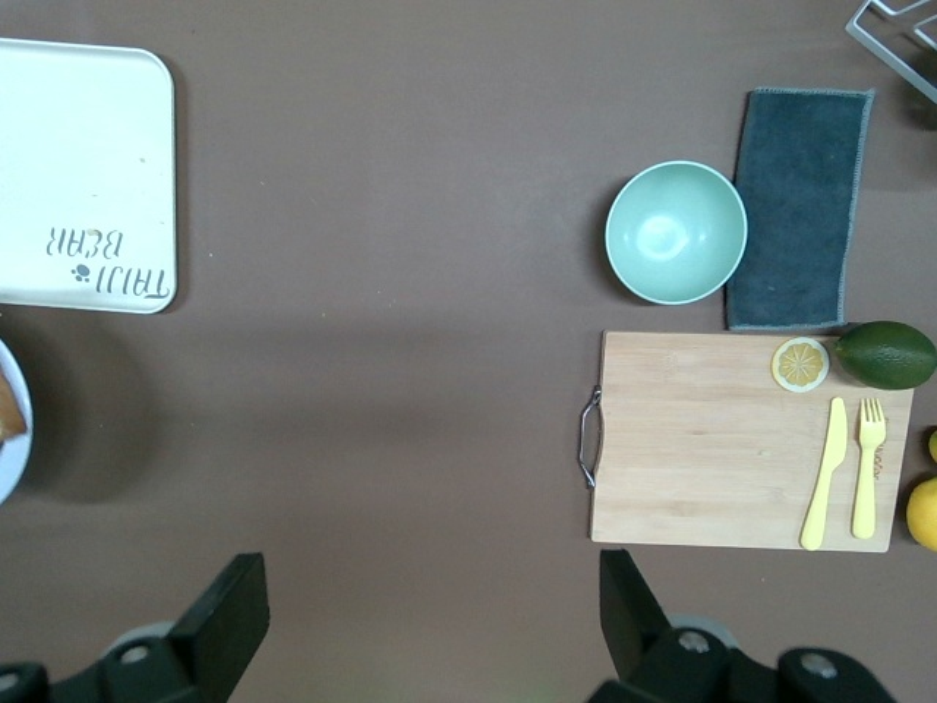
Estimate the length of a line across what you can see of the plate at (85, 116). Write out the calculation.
Physical span ≈ 26.5 cm
Edges: (88, 46), (88, 308)
Apparent span = 308 - 46 = 262 px
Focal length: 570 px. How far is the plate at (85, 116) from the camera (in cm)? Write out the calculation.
Depth = focal length * physical span / apparent span = 570 * 26.5 / 262 = 57.7 cm
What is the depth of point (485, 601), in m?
0.652
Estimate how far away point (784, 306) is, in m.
0.589
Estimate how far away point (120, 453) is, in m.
0.636
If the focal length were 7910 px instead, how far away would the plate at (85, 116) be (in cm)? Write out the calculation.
Depth = focal length * physical span / apparent span = 7910 * 26.5 / 262 = 800.1 cm
